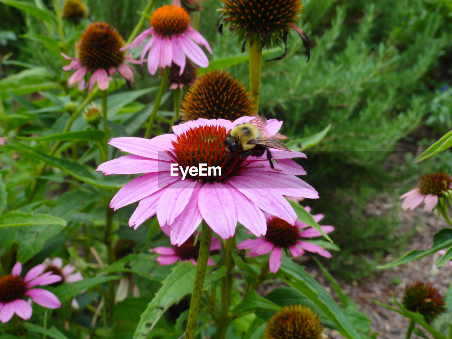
the bumblebee at (253, 140) maximum length ... 2.8 centimeters.
width across the spent coneflower cone at (217, 98) ... 3.5 centimeters.
estimated width of the drooping pink petal at (218, 209) ... 1.3 centimeters.
breadth of the flower stem at (255, 71) ... 0.6 centimeters.
larger camera distance the bumblebee at (253, 140) or the flower stem at (255, 71) ... The flower stem.
straight-line distance the spent coneflower cone at (217, 98) to the drooping pink petal at (218, 209) ... 8.7 centimeters.
the green leaf at (70, 136) camera distance ... 25.9 centimeters.
direct distance the green leaf at (70, 136)–the flower stem at (255, 71) ... 11.3 centimeters.
